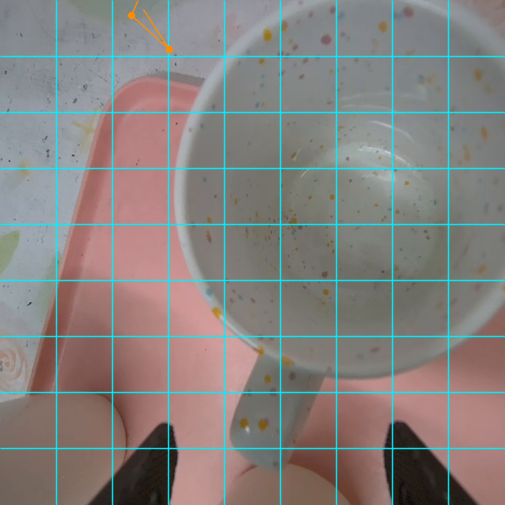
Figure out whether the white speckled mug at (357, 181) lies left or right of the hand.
Right.

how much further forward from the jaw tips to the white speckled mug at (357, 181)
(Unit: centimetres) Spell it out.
Nine centimetres.

